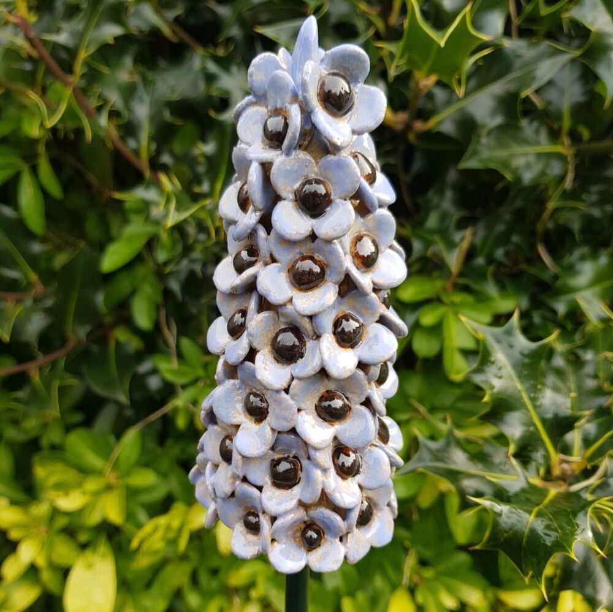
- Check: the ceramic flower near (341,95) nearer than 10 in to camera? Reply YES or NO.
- YES.
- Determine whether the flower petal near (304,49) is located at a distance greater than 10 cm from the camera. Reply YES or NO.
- YES.
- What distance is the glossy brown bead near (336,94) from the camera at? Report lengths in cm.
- 21 cm.
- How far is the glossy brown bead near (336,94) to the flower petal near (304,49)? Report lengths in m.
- 0.02 m.
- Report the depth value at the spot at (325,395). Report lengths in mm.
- 229 mm.
